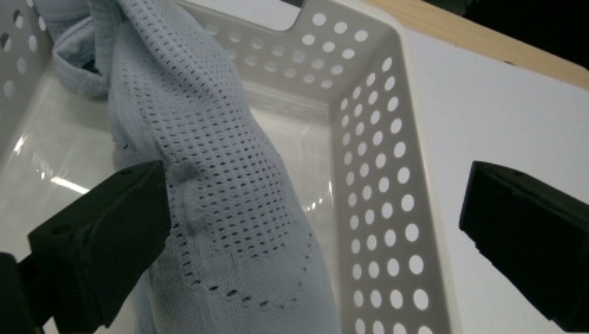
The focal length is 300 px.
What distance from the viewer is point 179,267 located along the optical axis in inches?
4.24

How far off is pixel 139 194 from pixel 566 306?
9.9 centimetres

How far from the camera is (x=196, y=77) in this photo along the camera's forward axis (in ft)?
0.388

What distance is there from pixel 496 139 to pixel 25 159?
399 millimetres

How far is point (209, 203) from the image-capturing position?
0.361 feet

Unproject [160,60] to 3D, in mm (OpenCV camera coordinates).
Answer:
(-53, -42, 118)

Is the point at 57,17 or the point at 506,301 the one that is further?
the point at 506,301

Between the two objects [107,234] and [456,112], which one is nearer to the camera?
[107,234]

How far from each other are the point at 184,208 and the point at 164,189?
2.4 cm

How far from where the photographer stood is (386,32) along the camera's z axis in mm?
185

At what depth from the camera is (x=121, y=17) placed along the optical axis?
13.4 centimetres

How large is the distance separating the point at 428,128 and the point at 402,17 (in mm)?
148

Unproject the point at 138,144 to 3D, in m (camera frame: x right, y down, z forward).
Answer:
(-0.059, -0.009, 0.114)

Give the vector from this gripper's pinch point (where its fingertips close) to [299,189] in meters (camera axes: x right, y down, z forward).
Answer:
(-0.007, 0.014, 0.098)

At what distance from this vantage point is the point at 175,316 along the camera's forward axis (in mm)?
106

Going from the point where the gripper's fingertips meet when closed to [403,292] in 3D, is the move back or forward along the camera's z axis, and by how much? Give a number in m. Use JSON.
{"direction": "forward", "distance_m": 0.033}

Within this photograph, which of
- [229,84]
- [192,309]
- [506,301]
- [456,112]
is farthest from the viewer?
[456,112]

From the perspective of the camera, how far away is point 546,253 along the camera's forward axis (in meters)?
0.067

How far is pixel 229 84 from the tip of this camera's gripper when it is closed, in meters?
0.056

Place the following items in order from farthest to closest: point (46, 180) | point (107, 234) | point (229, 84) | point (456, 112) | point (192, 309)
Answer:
1. point (456, 112)
2. point (46, 180)
3. point (229, 84)
4. point (192, 309)
5. point (107, 234)

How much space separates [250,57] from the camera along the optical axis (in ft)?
0.667

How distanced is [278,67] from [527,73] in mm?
385

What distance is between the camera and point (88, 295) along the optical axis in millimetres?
58

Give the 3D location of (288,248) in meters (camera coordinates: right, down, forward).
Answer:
(-0.003, 0.031, 0.117)

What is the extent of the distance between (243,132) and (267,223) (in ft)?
0.121

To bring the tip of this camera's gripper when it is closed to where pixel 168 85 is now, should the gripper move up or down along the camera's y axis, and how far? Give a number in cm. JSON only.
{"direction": "up", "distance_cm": 3.5}

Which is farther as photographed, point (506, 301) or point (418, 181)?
point (506, 301)
